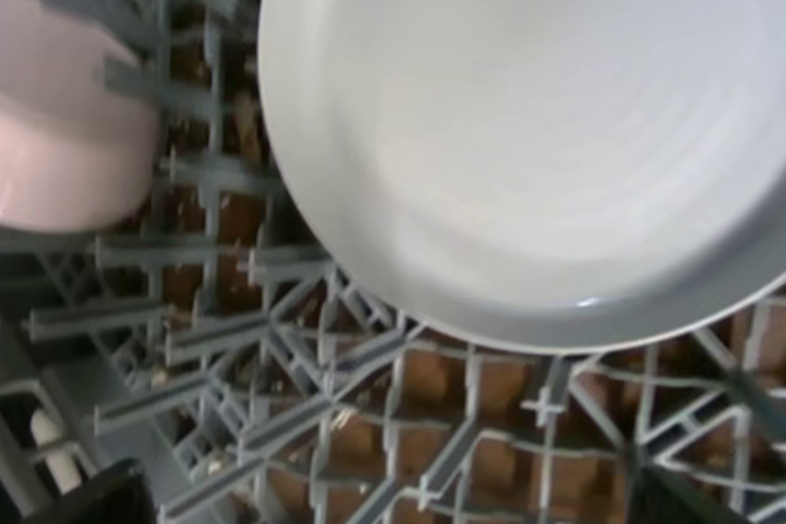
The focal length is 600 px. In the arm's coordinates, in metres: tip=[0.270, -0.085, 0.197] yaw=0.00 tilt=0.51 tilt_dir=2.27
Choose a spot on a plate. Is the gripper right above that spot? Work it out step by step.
Plate: pixel (619, 216)
Going straight down, the gripper lands at: (529, 333)
Error right in the picture ≈ 0.037 m
Error up in the picture ≈ 0.051 m
Picture right, in the arm's axes = (cos(yaw), sin(yaw)) = (cos(0.00), sin(0.00)) = (1.000, 0.000)
Picture up, in the arm's axes = (-sin(yaw), cos(yaw)) = (0.000, 1.000)
Move = error right × picture right + error up × picture up = 0.037 × (1.000, 0.000) + 0.051 × (0.000, 1.000) = (0.037, 0.051) m
Goal = tip + move = (0.270, -0.085) + (0.037, 0.051) = (0.307, -0.034) m
Length of the move = √(0.037² + 0.051²) = 0.063 m
Lined up (within 0.02 m)? 0.063 ≥ 0.02, so no
